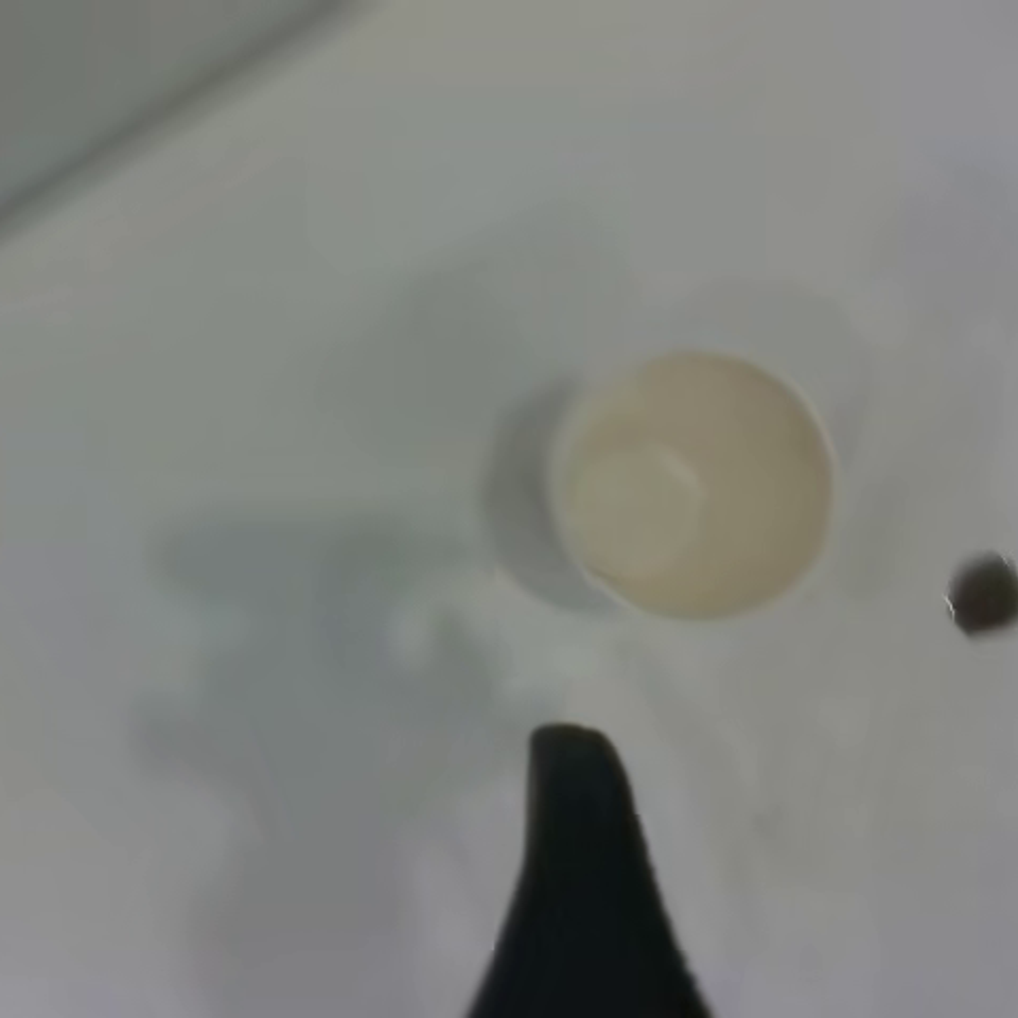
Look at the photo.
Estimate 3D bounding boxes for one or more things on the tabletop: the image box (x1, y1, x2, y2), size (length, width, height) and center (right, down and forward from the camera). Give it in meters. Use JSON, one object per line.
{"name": "white cup", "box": [547, 350, 838, 619], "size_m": [0.107, 0.098, 0.049], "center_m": [0.067, -0.010, 0.523]}

